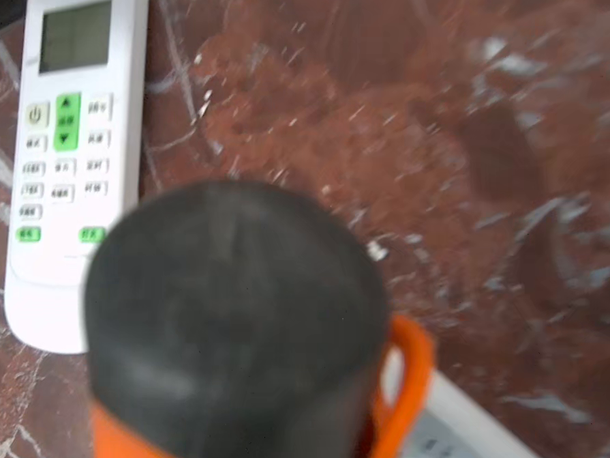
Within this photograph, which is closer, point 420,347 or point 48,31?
point 420,347

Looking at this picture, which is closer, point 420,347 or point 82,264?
point 420,347

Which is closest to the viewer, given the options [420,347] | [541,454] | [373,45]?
[420,347]

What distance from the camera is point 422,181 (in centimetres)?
16.9

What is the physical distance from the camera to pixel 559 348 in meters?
0.156

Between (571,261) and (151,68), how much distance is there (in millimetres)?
167

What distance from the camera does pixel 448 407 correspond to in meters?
0.146

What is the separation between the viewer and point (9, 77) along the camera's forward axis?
0.205 m

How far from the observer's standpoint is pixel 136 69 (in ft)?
0.588

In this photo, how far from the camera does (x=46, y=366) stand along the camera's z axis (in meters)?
0.183

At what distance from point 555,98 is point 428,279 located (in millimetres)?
66

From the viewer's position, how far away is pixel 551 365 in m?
0.156

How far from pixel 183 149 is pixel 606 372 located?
0.157 meters

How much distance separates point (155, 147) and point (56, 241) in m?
0.055

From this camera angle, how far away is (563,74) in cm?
16.7

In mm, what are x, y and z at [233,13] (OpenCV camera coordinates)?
(-31, -81, 189)

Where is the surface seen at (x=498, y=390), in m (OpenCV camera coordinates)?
(0.058, 0.048, 0.158)

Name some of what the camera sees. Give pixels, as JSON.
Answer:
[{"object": "screwdriver", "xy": [234, 407]}]
